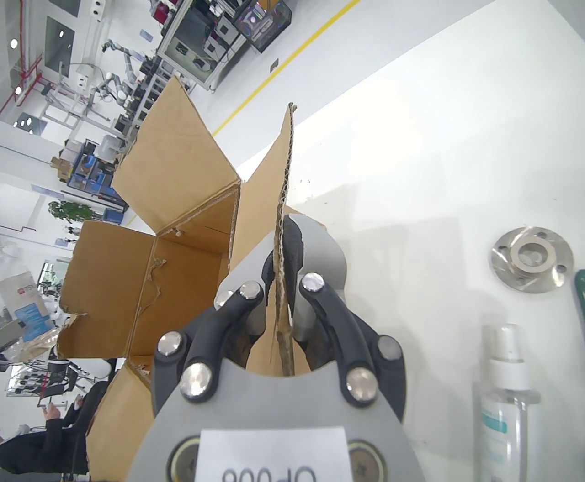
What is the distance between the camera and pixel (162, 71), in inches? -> 174.8 inches.
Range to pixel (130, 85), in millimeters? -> Somewhere near 4159 millimeters.
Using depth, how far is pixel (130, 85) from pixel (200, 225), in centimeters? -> They're about 559.4 centimeters apart.
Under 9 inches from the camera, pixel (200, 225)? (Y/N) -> N
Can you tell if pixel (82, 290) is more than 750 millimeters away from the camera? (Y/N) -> N
